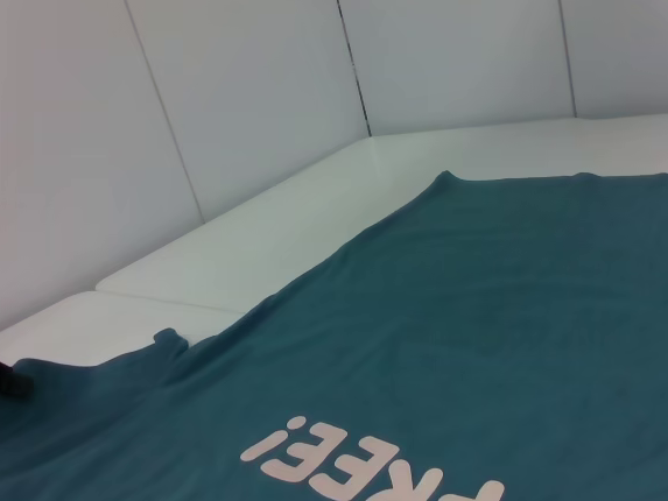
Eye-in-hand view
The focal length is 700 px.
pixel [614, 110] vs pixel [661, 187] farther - pixel [614, 110]
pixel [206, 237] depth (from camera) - 0.987 m
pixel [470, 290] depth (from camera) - 0.603 m
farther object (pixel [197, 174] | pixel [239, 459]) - pixel [197, 174]
